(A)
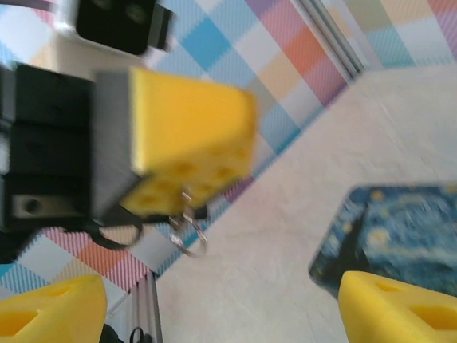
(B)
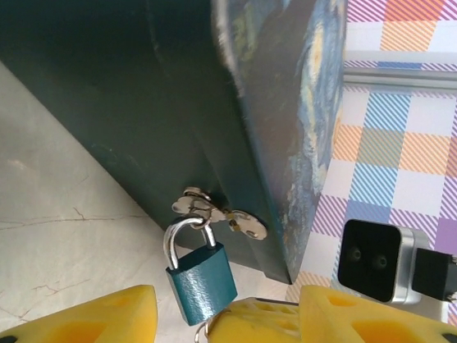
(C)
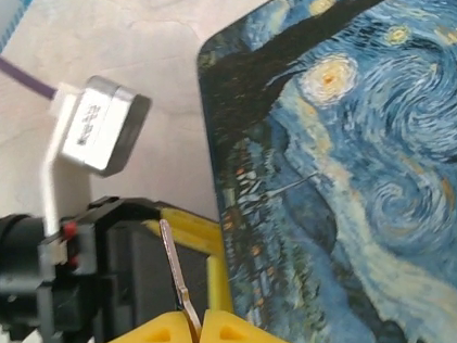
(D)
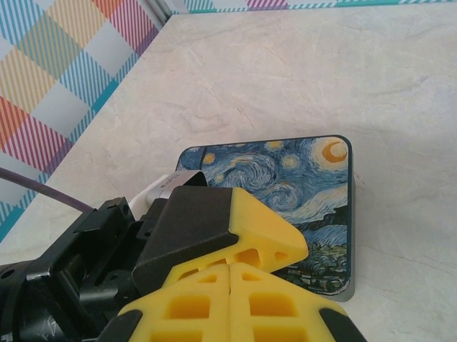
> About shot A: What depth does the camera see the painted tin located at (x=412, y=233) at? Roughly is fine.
Approx. 286 millimetres.
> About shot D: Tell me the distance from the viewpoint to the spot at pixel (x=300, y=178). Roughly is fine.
Approx. 236 millimetres.
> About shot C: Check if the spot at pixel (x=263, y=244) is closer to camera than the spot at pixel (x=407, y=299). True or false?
False.
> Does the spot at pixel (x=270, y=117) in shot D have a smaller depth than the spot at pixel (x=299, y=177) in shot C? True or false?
False.
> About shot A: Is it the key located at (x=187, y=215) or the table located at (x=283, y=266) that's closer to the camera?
The key.
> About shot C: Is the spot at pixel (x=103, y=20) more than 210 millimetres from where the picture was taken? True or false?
True.
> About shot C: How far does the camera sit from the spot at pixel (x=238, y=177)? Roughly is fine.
Approx. 183 millimetres.
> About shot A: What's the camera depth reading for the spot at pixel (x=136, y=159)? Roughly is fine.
Approx. 95 millimetres.
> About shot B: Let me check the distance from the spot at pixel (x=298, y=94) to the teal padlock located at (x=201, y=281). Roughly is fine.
Approx. 75 millimetres.
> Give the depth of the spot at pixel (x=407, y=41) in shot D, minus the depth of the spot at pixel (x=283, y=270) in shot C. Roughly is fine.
187 millimetres.
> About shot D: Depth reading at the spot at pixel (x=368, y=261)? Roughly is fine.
Approx. 253 millimetres.
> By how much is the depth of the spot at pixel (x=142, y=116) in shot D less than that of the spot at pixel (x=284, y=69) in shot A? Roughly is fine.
262 millimetres.
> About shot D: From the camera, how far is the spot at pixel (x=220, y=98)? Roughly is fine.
Approx. 440 millimetres.
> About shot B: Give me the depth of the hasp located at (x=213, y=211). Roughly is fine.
Approx. 119 millimetres.
